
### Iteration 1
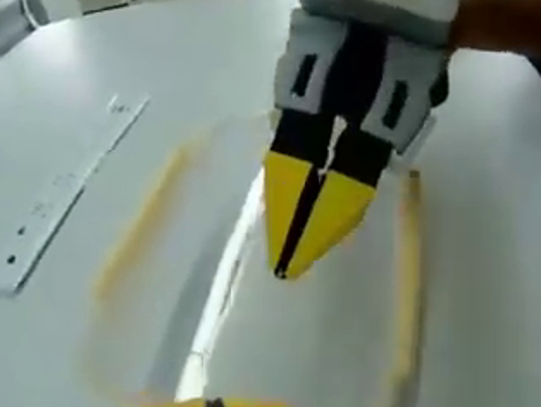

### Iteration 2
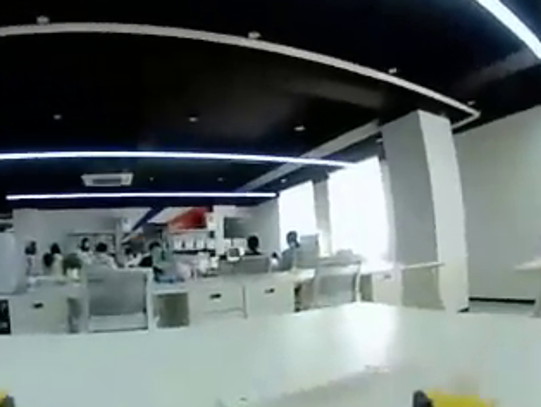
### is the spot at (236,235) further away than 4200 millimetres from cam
Yes.

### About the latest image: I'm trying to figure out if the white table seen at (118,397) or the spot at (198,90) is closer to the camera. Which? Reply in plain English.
The white table seen at (118,397).

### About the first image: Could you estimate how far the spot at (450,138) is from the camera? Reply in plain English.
Close to 344 millimetres.

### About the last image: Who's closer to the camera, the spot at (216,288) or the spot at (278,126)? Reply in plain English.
The spot at (216,288).

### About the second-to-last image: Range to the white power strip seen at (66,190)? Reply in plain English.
Estimated at 324 millimetres.

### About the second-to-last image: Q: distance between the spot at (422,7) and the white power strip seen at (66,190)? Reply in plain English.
Approximately 340 millimetres.

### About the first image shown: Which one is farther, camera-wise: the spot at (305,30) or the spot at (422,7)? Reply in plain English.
It's the spot at (305,30).

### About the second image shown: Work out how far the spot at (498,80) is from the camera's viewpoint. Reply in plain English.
3805 millimetres or so.

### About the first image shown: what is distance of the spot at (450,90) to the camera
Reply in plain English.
Close to 409 millimetres.

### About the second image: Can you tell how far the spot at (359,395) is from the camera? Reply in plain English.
Roughly 431 millimetres from the viewpoint.

